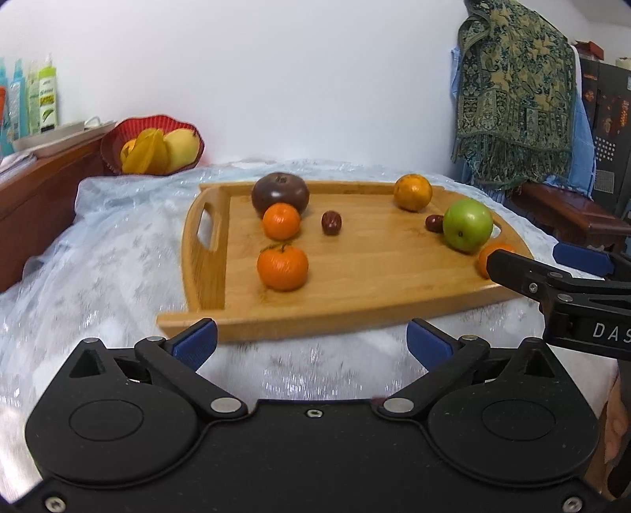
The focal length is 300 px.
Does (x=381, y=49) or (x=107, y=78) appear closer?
(x=107, y=78)

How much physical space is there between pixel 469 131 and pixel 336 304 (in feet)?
2.43

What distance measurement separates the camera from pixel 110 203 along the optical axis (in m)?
0.35

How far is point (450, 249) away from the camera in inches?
12.01

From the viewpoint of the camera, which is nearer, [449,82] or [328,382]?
[328,382]

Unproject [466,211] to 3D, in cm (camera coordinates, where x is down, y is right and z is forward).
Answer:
(-3.8, 15.9, 27.5)

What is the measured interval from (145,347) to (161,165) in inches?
18.16

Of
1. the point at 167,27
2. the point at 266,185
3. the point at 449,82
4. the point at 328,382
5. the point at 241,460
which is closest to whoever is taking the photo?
the point at 241,460

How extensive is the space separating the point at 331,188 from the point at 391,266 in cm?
17.8

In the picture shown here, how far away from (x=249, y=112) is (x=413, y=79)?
1.470ft

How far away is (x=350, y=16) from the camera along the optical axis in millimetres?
561

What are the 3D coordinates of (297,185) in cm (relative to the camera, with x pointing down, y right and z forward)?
(-6.9, -1.8, 31.7)

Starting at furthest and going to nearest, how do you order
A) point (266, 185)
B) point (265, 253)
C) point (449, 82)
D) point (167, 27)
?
point (449, 82) > point (167, 27) > point (266, 185) > point (265, 253)

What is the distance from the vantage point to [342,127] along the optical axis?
0.71 metres

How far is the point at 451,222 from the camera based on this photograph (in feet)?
0.94

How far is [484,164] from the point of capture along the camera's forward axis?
0.66m

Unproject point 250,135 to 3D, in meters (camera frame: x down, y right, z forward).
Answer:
(-0.274, -0.155, 0.671)

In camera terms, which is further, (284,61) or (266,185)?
(284,61)

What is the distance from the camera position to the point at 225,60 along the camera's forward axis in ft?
1.85

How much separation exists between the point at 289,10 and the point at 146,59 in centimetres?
36.0

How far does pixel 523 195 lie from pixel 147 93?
1.02 metres

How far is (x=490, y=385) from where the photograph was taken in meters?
0.06

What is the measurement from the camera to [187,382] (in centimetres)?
6.7
